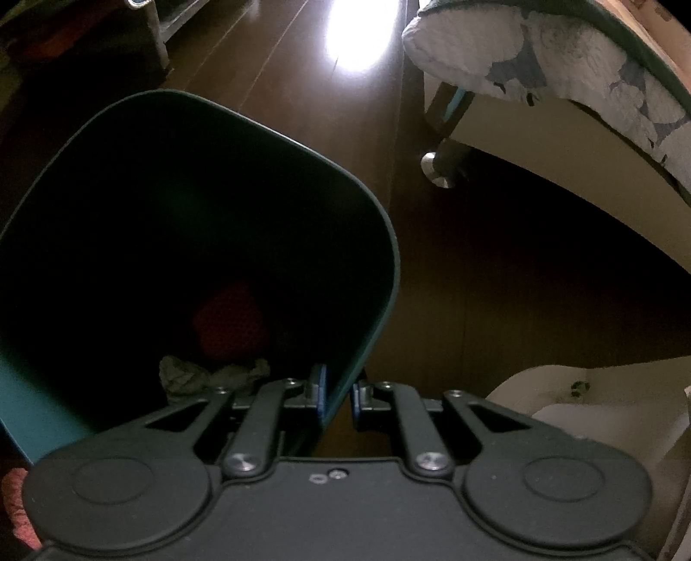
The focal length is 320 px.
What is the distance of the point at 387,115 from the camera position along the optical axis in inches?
20.34

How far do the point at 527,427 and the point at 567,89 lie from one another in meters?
0.266

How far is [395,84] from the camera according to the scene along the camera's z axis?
54.3 cm

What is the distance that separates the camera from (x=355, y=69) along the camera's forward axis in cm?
54.2

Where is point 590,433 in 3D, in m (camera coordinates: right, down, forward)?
(0.297, 0.166, 0.269)

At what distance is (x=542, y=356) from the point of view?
1.460ft

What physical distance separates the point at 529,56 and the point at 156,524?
344 millimetres

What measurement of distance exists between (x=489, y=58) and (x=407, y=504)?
12.07 inches

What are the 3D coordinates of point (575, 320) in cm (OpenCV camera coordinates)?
(42.5, 5.0, 46.9)

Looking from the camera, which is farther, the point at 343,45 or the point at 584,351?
the point at 343,45

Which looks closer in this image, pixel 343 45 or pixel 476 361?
pixel 476 361

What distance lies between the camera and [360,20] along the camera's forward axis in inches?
23.69

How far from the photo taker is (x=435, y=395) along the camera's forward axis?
411 mm

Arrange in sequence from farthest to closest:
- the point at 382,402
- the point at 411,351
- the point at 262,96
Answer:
the point at 262,96
the point at 411,351
the point at 382,402

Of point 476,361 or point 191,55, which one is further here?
point 191,55

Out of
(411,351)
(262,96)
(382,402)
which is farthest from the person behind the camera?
(262,96)

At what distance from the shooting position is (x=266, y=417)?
0.075 meters

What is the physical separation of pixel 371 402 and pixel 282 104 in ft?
1.825

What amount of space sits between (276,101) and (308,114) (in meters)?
0.069

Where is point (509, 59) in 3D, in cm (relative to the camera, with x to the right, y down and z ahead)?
(14.7, -20.2, 19.5)

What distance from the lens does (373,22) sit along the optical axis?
0.606 meters

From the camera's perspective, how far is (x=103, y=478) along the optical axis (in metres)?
0.042

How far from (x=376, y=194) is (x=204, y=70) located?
457mm
